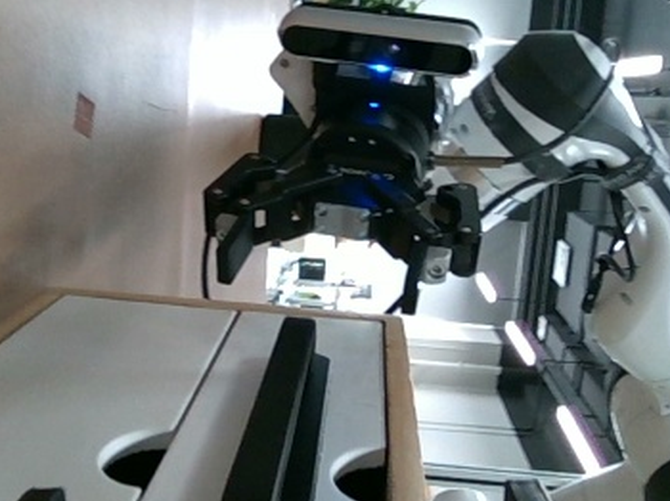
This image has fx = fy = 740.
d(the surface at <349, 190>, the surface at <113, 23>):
20.7 cm.
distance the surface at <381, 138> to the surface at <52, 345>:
21.2 cm.
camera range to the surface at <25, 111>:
38.4 cm.
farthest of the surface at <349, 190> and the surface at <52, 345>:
The surface at <349, 190>.
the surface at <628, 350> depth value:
65.3 cm.
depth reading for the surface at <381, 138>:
43.5 cm.
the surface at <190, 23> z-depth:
70.5 cm.
